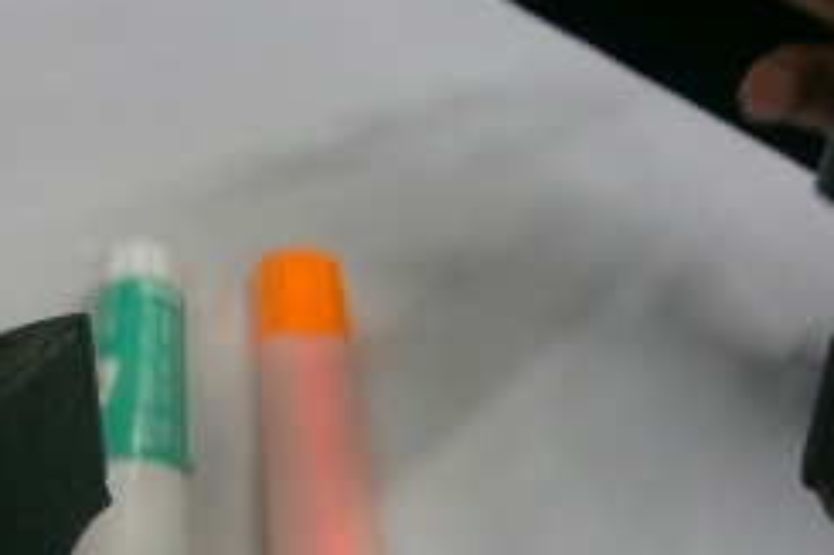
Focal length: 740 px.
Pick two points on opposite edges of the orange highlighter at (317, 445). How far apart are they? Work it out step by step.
Physical size ≈ 2.6 cm
Opposite edges: (263, 449), (364, 442)
Apparent size = √((364 − 263)² + (449 − 442)²) = 101 px
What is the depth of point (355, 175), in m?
0.292
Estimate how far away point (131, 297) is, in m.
0.189
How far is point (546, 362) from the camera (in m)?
0.246
